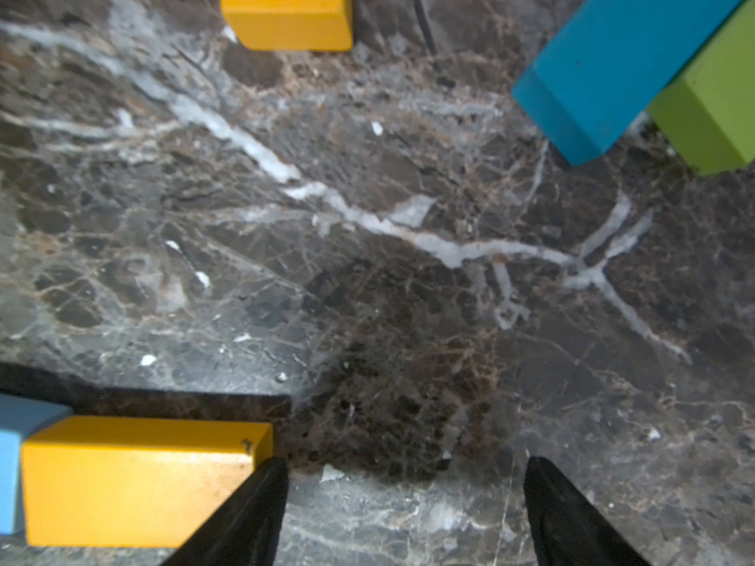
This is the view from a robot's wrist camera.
Operator: how far from the orange-yellow block at pixel <135, 480> are the gripper tips right now
(in mm) Use a full sentence.
Robot: The gap from the gripper tips to the orange-yellow block at pixel <135, 480> is around 74 mm.
